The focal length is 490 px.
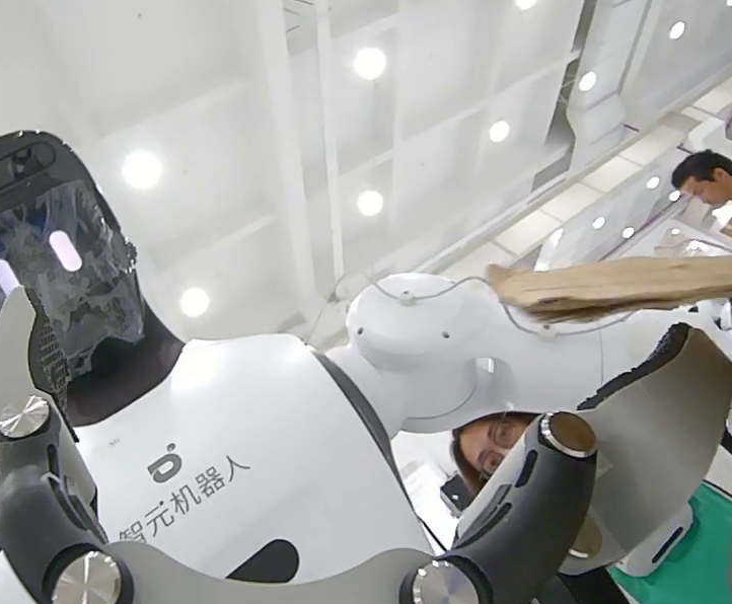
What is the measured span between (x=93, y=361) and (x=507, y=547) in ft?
1.300

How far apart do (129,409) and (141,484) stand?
6.8 cm

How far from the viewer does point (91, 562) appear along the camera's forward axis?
2.29 inches

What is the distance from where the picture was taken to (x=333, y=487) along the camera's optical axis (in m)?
0.295

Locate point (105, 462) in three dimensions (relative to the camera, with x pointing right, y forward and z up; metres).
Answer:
(-0.161, 0.280, -0.101)

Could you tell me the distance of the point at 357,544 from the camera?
0.951ft

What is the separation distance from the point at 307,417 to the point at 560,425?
25.4cm

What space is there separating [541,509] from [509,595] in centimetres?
1.3

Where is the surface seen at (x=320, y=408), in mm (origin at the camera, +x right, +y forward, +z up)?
(-34, 325, -73)

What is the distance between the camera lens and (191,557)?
251mm

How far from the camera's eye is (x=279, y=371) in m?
0.349

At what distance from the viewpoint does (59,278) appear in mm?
359

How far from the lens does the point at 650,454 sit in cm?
8.1

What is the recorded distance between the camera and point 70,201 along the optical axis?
14.64 inches

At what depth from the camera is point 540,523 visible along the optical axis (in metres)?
0.069

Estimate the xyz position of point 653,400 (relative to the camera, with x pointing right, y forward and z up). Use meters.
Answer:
(0.044, 0.082, -0.016)

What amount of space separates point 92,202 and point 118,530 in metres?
0.270
